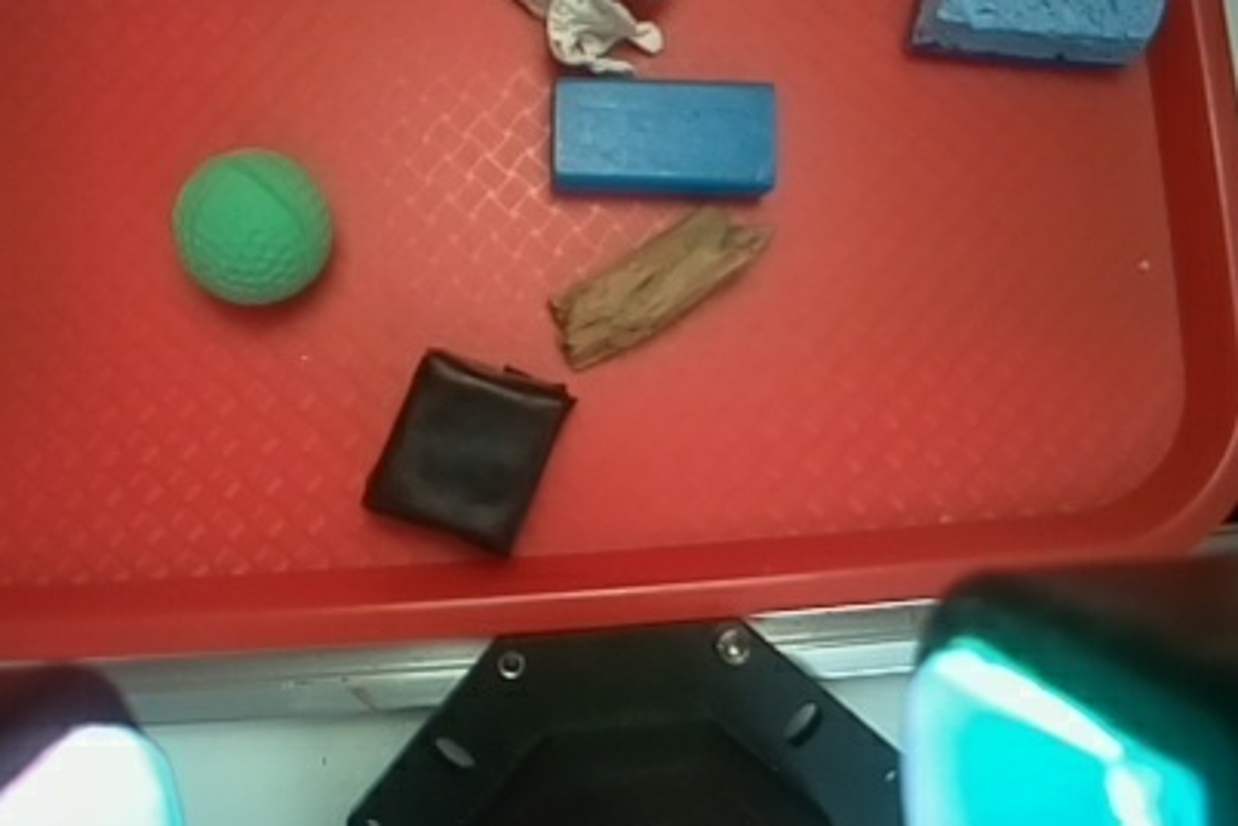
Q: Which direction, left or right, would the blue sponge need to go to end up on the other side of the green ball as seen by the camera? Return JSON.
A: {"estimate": "left"}
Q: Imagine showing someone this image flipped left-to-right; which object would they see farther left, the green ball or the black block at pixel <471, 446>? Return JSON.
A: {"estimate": "the black block"}
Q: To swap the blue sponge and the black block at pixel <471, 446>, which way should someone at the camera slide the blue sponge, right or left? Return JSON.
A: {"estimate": "left"}
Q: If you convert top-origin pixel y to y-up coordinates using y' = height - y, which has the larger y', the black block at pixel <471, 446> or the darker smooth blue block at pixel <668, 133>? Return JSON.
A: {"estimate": "the darker smooth blue block"}
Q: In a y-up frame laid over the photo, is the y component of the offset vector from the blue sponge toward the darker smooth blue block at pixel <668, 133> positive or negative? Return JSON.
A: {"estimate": "negative"}
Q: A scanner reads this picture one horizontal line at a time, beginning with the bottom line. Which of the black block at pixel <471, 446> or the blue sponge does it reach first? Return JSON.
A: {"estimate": "the black block"}
